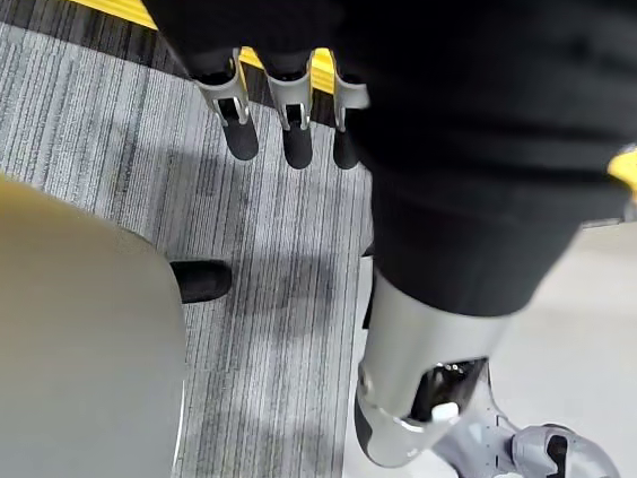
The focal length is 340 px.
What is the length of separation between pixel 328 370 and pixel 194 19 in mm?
631

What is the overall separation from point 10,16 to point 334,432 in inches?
33.16

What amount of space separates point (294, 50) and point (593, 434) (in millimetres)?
352

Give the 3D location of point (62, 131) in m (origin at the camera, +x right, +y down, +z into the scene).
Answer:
(-0.379, -0.159, 0.536)

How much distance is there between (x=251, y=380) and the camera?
1.910 feet

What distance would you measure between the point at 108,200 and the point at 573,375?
62.1cm

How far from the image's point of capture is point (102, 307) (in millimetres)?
137

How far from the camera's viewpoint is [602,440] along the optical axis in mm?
252

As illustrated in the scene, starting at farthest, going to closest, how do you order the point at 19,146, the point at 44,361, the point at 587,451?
the point at 19,146, the point at 587,451, the point at 44,361

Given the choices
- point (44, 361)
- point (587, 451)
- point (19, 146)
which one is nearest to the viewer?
point (44, 361)

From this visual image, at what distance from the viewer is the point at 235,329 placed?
1.911ft

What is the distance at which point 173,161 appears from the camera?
0.59 metres

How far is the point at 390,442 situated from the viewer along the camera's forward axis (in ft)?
0.39

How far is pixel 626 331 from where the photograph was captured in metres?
0.25

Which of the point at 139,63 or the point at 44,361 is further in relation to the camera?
the point at 139,63

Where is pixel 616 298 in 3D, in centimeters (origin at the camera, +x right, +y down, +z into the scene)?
(24.2, 4.8, 26.3)

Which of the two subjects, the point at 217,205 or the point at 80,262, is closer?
the point at 80,262

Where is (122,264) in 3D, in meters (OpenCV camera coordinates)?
(-0.087, 0.011, 0.157)

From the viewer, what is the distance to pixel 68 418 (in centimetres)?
11.8

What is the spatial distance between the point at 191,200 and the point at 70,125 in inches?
7.74

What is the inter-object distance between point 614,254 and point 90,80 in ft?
2.34

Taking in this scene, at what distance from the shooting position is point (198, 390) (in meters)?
0.55

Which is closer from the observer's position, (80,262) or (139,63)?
(80,262)
